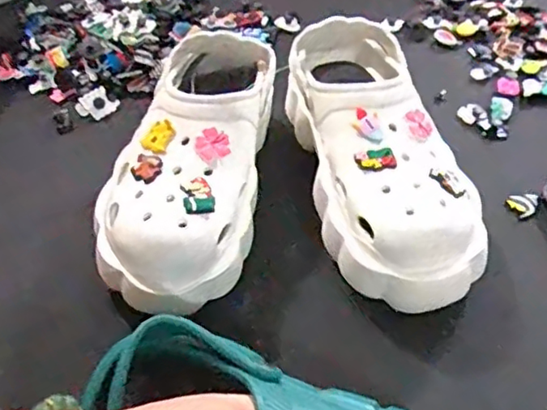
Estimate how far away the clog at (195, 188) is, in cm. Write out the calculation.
Edges: (200, 31), (160, 313)
Real size ~ 22.8 cm
Apparent size = sqrt((200 - 160)**2 + (313 - 31)**2) = 285 px
Focal length ~ 620 px
Distance = focal length * real size / apparent size = 620 * 22.8 / 285 = 49.6 cm
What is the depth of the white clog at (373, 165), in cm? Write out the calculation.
Edges: (303, 29), (451, 304)
Real size ~ 25.3 cm
Apparent size = sqrt((451 - 303)**2 + (304 - 29)**2) = 312 px
Distance = focal length * real size / apparent size = 620 * 25.3 / 312 = 50.3 cm
